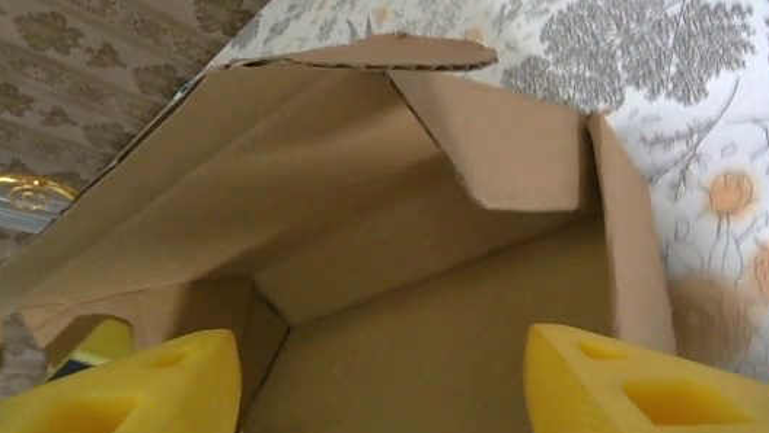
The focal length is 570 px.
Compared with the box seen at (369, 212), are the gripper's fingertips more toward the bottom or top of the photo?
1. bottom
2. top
1
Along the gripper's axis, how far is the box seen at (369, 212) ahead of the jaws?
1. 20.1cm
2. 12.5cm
1
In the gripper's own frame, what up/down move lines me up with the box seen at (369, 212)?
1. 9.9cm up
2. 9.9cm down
2
